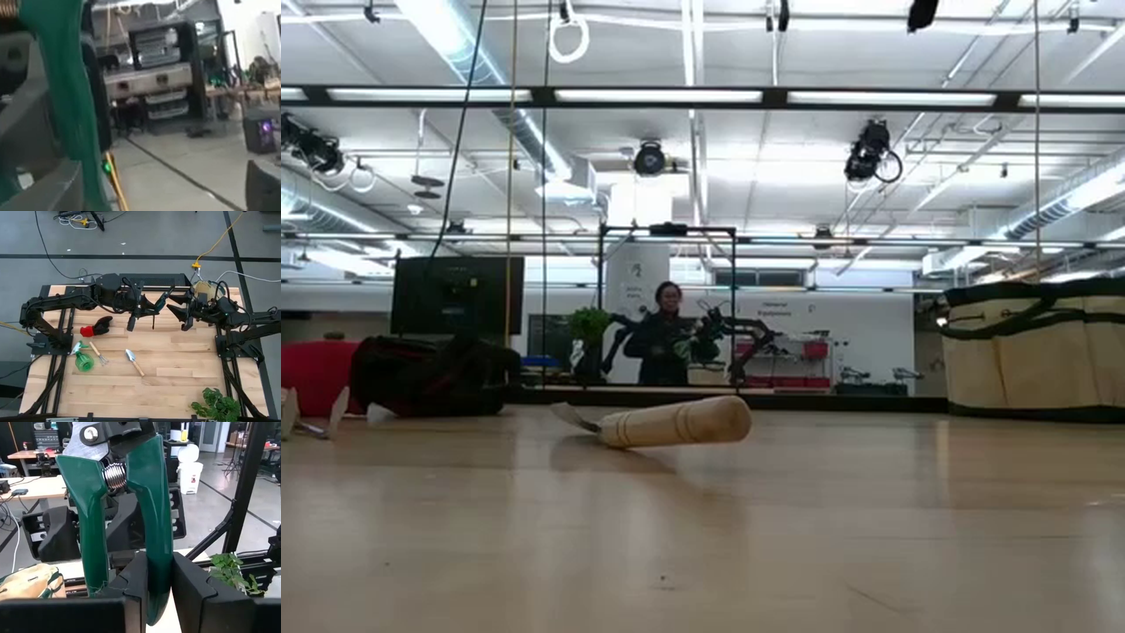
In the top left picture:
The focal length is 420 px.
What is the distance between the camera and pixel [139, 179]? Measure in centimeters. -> roughly 542.4 cm
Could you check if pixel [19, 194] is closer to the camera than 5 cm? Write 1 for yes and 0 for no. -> 0
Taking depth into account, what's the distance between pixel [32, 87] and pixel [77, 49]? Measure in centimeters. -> roughly 5.3 cm
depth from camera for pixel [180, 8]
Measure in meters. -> roughly 6.125 m
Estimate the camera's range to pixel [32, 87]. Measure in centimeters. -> roughly 17.3 cm
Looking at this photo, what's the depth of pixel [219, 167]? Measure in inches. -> roughly 204.2 in
